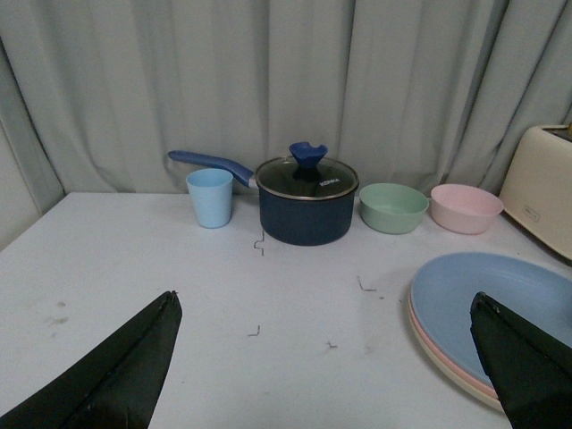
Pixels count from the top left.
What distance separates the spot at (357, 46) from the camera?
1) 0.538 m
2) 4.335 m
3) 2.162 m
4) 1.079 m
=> 1)
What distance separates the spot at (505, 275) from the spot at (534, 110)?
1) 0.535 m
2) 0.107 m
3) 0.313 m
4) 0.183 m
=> 3)
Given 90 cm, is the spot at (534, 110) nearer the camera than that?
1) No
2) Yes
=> 2)
